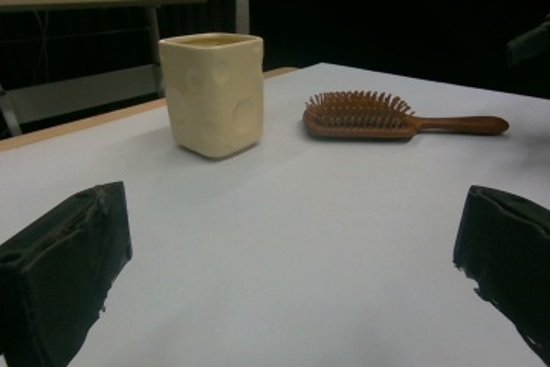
**Judging by the image, how wide do you think the cup at (213, 92) is? (in cm) Leave out the unit.**
9.9

**As seen in the photo, which lies farther from the camera: the cup at (213, 92) or the brush at (388, 118)?**
brush

